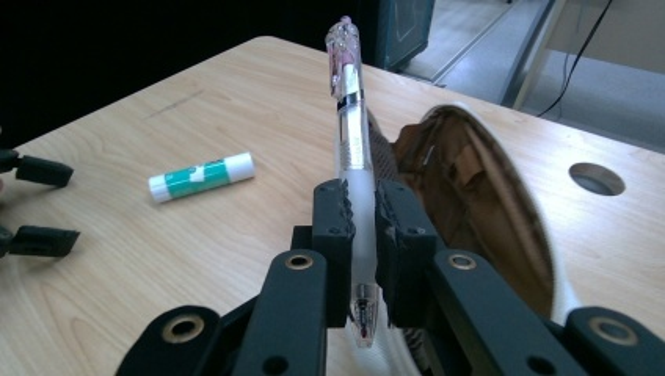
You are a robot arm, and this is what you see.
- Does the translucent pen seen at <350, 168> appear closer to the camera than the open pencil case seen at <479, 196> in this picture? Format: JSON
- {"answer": true}
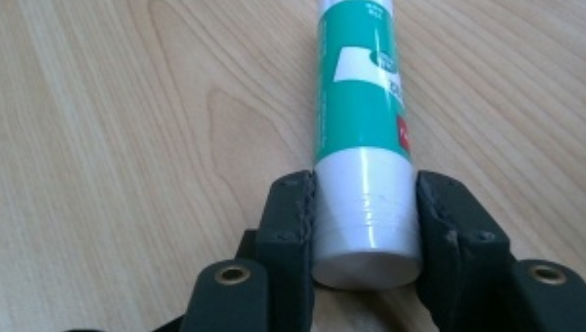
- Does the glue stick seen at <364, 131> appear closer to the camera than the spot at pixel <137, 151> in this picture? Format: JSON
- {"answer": true}
